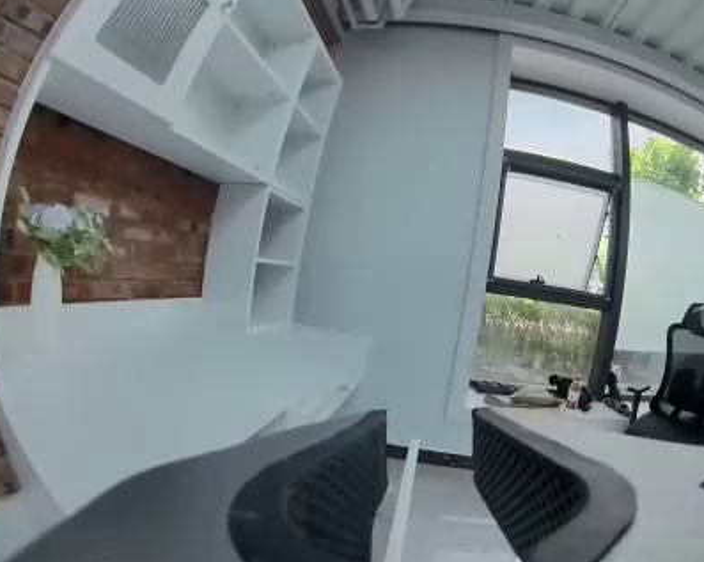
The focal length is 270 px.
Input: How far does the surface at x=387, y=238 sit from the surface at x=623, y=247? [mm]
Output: 1550 mm
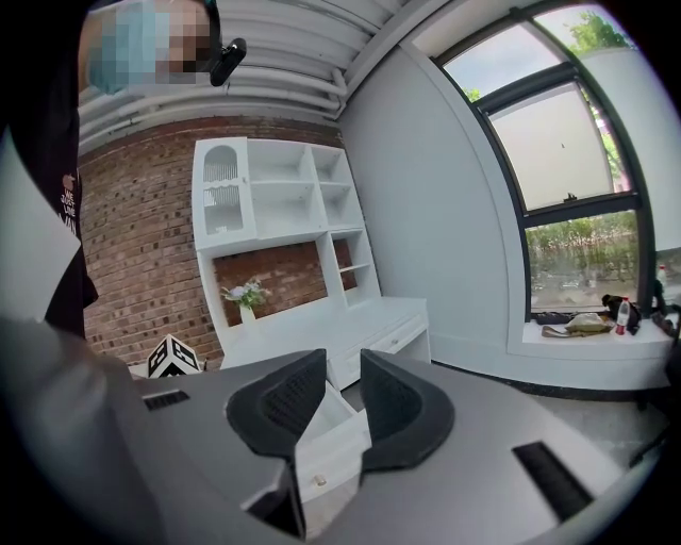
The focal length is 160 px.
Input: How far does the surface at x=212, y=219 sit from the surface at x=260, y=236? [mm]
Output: 263 mm
